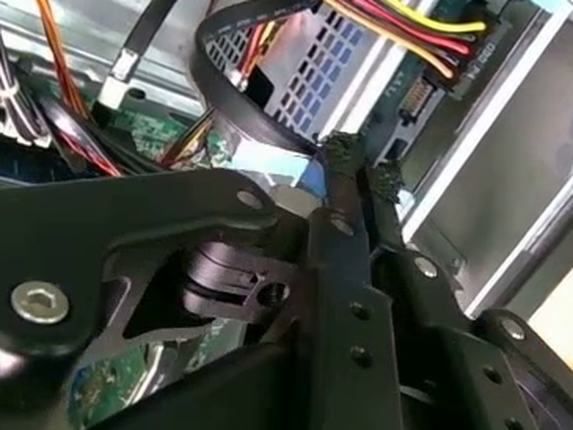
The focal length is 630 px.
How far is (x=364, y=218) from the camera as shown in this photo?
13.9cm

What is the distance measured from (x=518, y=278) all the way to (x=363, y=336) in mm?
157

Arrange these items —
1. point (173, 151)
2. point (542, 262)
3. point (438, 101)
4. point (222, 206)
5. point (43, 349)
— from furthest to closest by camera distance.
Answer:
1. point (173, 151)
2. point (542, 262)
3. point (438, 101)
4. point (222, 206)
5. point (43, 349)

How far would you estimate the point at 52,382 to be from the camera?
7.0cm

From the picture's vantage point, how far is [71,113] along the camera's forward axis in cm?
23.3

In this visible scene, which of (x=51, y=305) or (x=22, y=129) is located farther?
(x=22, y=129)

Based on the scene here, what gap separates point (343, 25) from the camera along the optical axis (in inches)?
8.06

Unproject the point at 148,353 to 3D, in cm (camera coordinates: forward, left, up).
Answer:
(31.0, 6.9, -6.9)

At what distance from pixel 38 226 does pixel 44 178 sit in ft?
0.688

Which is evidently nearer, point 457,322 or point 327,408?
point 327,408

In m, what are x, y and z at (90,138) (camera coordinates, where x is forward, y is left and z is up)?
(0.236, 0.074, 0.029)

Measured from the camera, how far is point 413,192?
0.204 metres

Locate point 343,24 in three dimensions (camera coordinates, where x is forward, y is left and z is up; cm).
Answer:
(20.5, -1.9, 6.3)

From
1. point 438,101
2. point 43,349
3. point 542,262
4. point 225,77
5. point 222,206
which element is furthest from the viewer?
point 542,262

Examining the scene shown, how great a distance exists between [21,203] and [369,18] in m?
0.110

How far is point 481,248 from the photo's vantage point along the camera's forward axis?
0.260 meters

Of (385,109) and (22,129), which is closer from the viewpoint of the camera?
(385,109)

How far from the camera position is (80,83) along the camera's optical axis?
0.961ft

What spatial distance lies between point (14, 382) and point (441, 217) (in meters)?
0.237

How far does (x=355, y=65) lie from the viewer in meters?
0.193

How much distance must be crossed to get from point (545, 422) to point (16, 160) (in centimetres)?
24.3

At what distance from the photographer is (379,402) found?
0.075 meters
